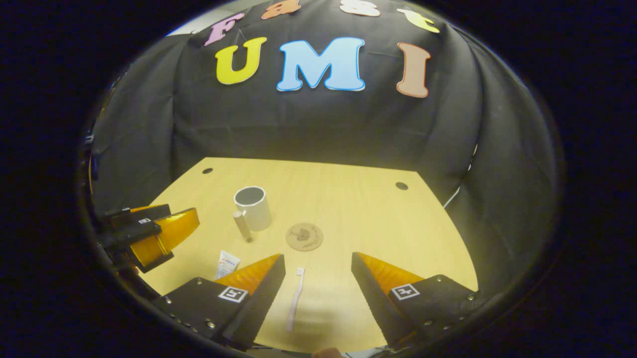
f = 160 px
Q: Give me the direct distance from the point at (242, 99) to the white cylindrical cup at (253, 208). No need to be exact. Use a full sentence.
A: distance from the point at (242, 99) to the white cylindrical cup at (253, 208) is roughly 62 cm
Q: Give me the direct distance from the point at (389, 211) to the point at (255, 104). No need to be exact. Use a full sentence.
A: distance from the point at (389, 211) to the point at (255, 104) is roughly 73 cm
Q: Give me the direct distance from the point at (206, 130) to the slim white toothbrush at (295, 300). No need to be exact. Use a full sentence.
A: distance from the point at (206, 130) to the slim white toothbrush at (295, 300) is roughly 93 cm
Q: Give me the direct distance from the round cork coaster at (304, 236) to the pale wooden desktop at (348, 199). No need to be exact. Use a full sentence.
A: distance from the round cork coaster at (304, 236) to the pale wooden desktop at (348, 199) is roughly 20 cm
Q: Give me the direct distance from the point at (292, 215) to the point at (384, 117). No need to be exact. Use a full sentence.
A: distance from the point at (292, 215) to the point at (384, 117) is roughly 53 cm
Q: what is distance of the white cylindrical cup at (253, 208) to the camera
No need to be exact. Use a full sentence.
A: In this image, the depth of the white cylindrical cup at (253, 208) is roughly 31 cm.
